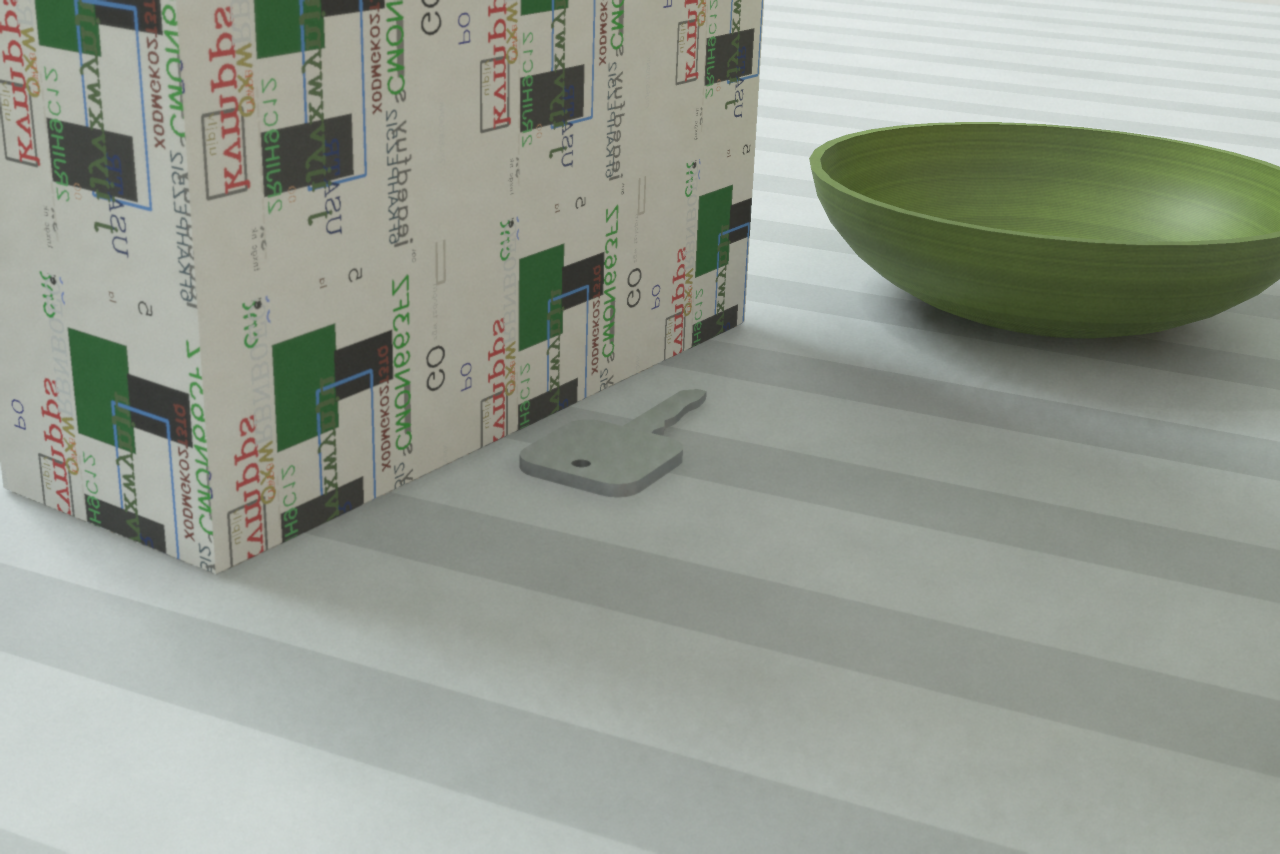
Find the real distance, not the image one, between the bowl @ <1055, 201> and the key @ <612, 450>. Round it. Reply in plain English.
Somewhere around 22 cm.
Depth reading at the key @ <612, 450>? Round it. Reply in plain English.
Somewhere near 34 cm.
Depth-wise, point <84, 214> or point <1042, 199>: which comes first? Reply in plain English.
Point <84, 214> is closest.
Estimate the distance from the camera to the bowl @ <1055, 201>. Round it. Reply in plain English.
The bowl @ <1055, 201> sits about 50 cm away.
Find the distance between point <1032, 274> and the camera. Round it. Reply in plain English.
Its depth is about 39 cm.
